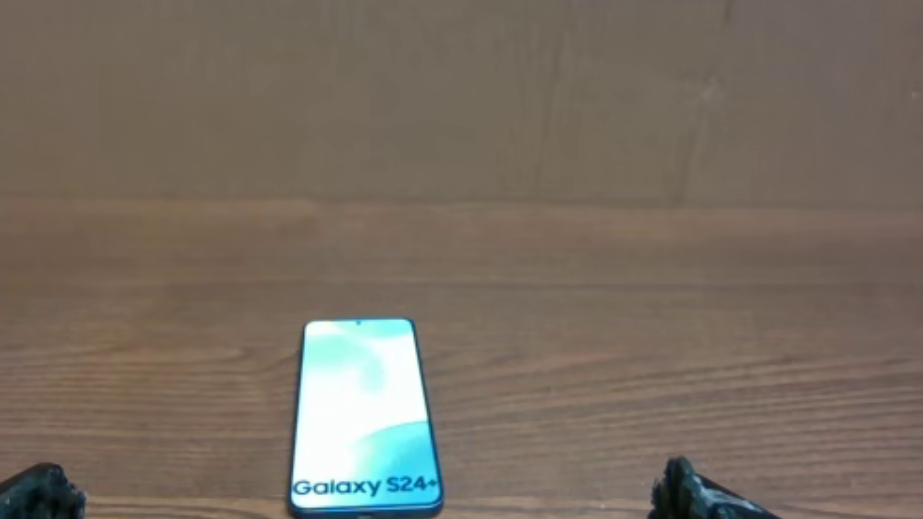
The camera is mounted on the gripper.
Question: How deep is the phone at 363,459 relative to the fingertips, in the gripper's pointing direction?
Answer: around 0.17 m

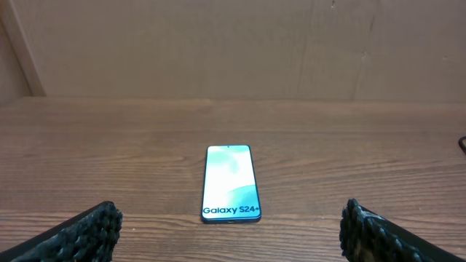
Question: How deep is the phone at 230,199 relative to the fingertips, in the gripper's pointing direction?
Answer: around 0.17 m

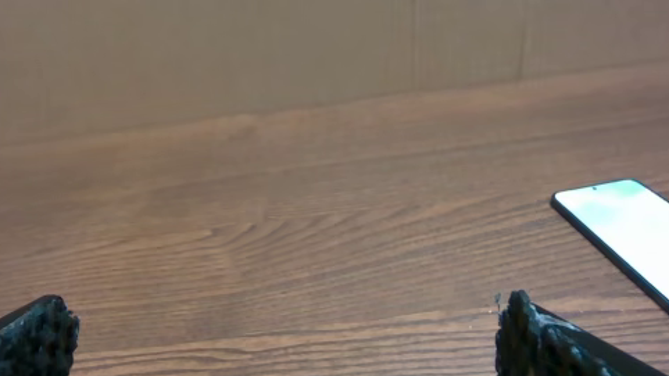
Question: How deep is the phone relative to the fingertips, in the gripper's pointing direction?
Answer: around 0.18 m

